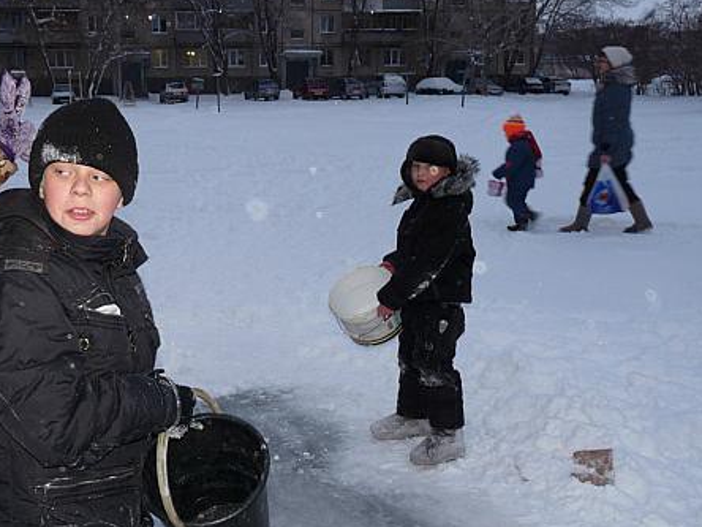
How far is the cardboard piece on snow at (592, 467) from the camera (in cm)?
381.1
